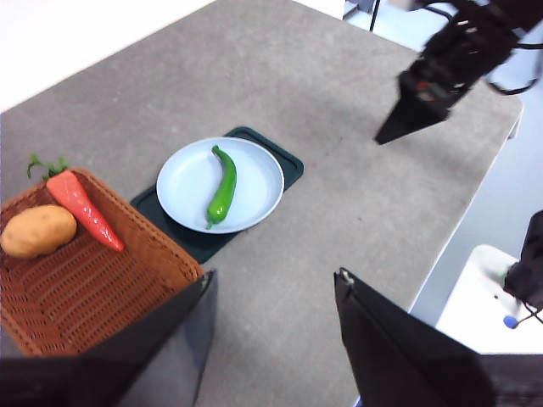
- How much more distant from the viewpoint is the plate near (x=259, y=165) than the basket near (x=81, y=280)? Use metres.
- Around 0.155 metres deeper.
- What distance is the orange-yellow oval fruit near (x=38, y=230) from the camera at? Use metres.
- I'd say 0.502 metres.
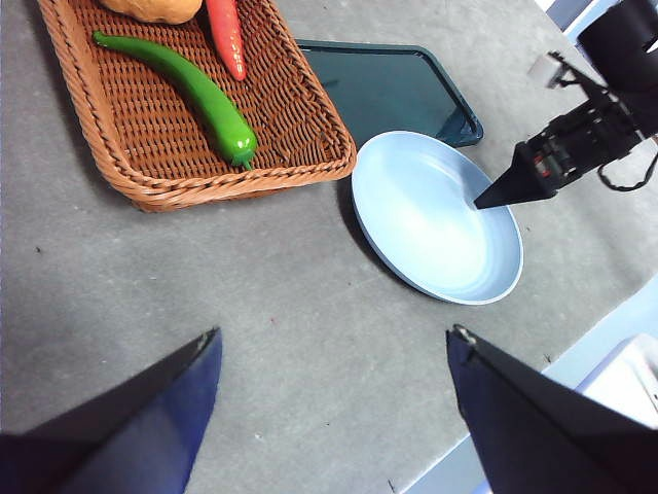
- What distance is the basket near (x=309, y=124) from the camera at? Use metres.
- I'd say 0.402 metres.
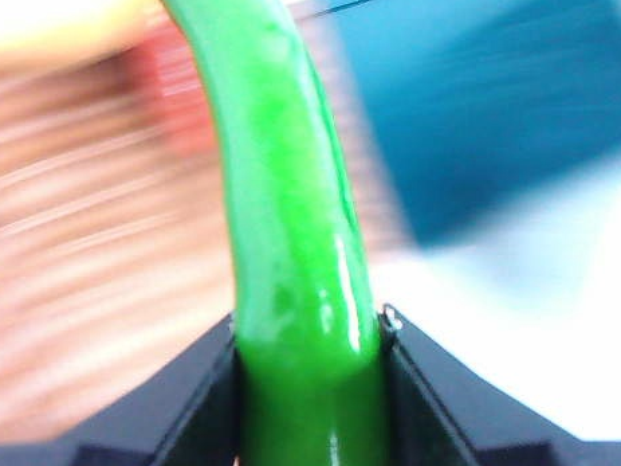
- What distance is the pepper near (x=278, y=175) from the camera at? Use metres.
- I'd say 0.109 metres.
